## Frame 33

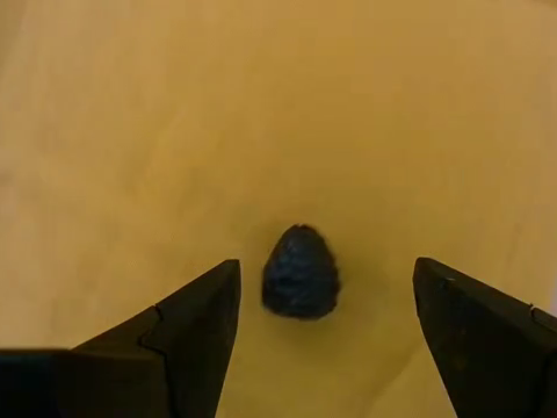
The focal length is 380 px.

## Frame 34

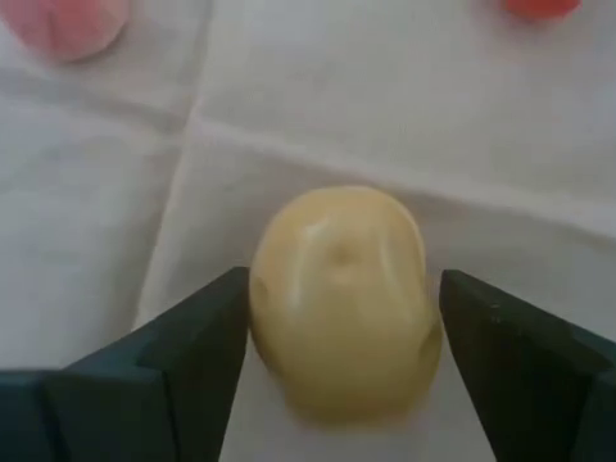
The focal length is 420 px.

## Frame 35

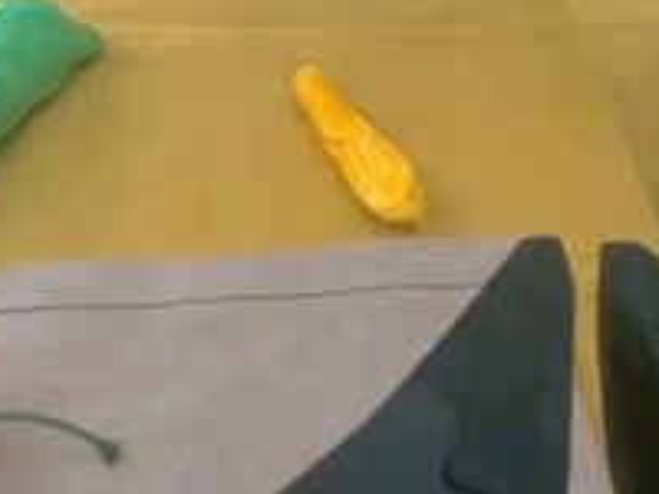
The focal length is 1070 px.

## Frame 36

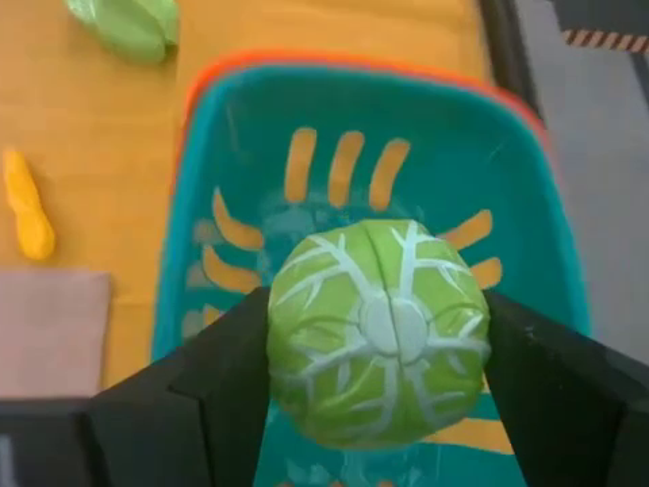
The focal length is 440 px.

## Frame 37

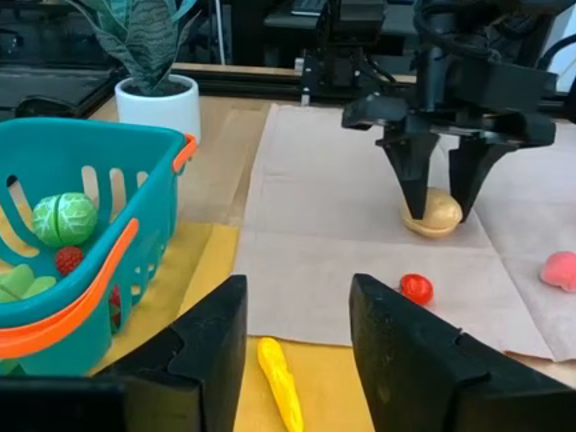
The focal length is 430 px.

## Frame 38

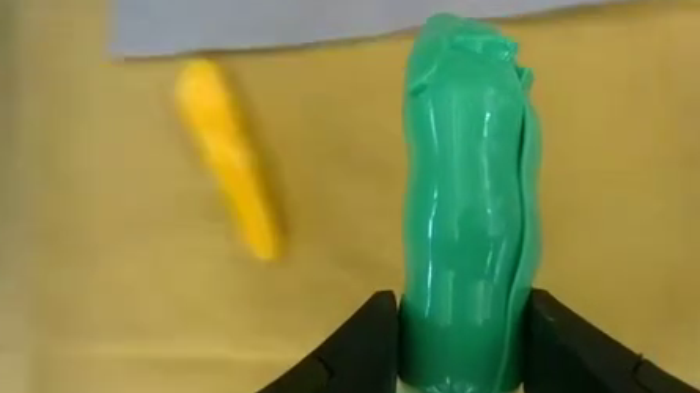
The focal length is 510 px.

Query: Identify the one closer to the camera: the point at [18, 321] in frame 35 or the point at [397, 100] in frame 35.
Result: point at [18, 321] in frame 35
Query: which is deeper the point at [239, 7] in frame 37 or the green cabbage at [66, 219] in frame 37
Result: point at [239, 7] in frame 37
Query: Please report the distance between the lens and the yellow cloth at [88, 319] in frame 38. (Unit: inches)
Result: 6.9
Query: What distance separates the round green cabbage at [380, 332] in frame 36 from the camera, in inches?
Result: 3.2
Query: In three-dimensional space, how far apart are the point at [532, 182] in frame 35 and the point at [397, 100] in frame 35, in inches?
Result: 2.0
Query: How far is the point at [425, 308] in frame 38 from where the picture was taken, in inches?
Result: 3.5
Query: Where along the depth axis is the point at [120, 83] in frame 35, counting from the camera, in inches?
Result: 12.5
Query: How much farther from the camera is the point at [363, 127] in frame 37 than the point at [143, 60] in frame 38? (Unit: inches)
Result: 7.7
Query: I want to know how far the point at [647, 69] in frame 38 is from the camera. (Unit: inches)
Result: 5.4
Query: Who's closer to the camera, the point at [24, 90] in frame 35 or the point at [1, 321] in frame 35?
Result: point at [1, 321] in frame 35
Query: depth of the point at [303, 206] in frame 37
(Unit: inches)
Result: 17.2
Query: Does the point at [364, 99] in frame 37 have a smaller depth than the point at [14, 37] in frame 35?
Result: no
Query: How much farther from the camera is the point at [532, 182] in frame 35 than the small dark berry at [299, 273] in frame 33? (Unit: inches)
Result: 7.0
